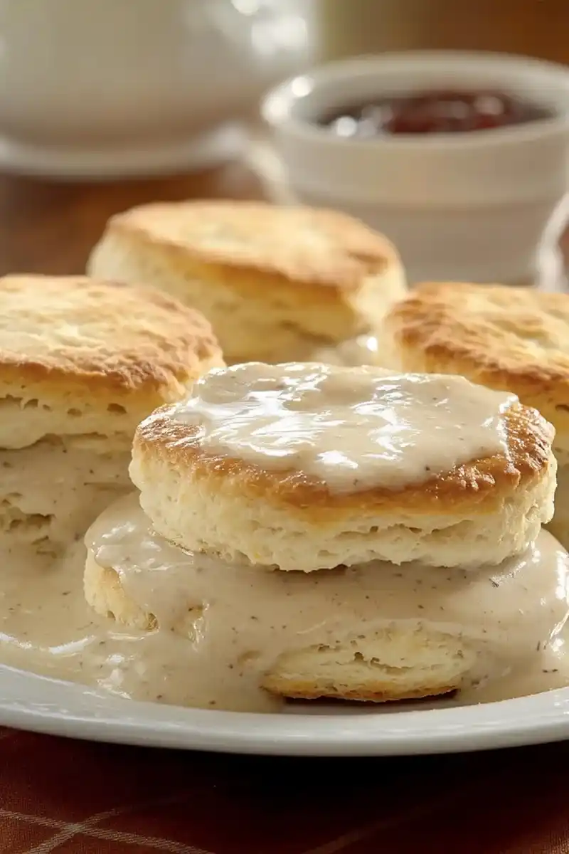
Operator: The length of the red jam in bowl is what?
1: 0.068 m
2: 0.124 m
Robot: 1
Operator: The length of the gravy poured over biscuit at pixel [346, 421] is what?
1: 0.056 m
2: 0.013 m
3: 0.115 m
4: 0.027 m
Robot: 1
Operator: The length of the golden brown biscuit top at pixel [367, 502] is what?
1: 0.024 m
2: 0.014 m
3: 0.040 m
4: 0.066 m
Robot: 4
Operator: The length of the biscuit at pixel [331, 515] is what?
1: 0.068 m
2: 0.041 m
Robot: 1
